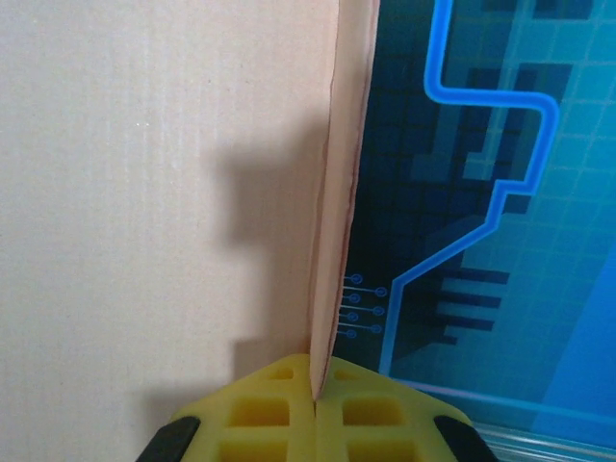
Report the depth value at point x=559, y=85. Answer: ~39.9 centimeters.
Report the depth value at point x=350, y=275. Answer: ~57.3 centimeters.
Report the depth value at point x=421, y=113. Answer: ~44.4 centimeters.
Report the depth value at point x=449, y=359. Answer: ~60.6 centimeters.
